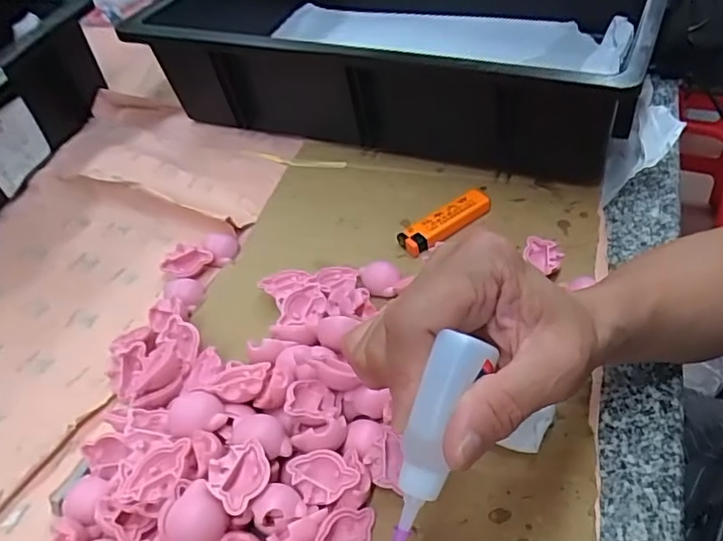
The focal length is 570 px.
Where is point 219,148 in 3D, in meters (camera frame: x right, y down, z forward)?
(-0.122, -0.106, 0.581)

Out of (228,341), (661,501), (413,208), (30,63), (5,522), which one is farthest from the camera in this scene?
(30,63)

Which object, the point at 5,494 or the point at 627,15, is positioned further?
the point at 627,15

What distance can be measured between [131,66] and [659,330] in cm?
61.6

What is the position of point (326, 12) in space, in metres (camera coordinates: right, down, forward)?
(-0.032, -0.309, 0.777)

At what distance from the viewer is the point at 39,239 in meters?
0.53

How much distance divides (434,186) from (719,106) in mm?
949

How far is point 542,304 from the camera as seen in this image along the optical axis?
0.21m

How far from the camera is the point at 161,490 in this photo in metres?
0.29

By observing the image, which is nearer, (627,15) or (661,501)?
(661,501)

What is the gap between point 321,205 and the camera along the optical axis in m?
0.50

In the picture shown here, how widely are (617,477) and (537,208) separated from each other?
9.74 inches

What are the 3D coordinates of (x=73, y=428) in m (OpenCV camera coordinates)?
(-0.170, 0.099, 0.376)

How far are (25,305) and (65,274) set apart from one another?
0.04 m

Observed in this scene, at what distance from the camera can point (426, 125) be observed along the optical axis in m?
0.47

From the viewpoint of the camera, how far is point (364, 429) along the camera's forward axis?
1.061 feet

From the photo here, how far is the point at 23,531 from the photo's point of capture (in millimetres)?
336

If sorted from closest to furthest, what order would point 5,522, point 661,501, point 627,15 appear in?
point 661,501 < point 5,522 < point 627,15

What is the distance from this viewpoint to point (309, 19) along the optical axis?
30.05 inches

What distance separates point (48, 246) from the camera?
0.52m

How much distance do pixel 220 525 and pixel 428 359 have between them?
0.500 ft

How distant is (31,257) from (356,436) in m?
0.33

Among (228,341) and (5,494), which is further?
(228,341)
